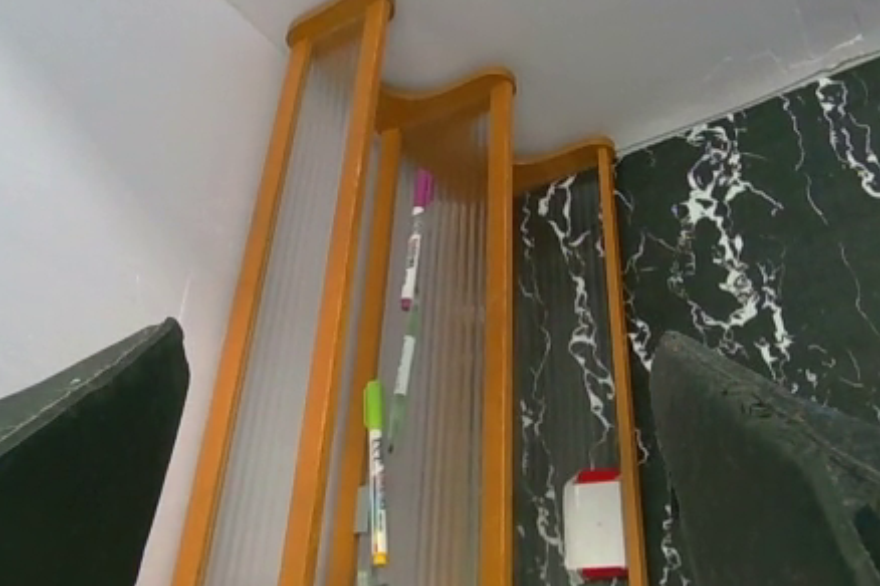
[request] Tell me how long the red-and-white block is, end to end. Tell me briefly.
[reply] Looks like 80mm.
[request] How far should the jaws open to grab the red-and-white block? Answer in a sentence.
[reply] I'd say 44mm.
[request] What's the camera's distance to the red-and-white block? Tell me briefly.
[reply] Close to 617mm.
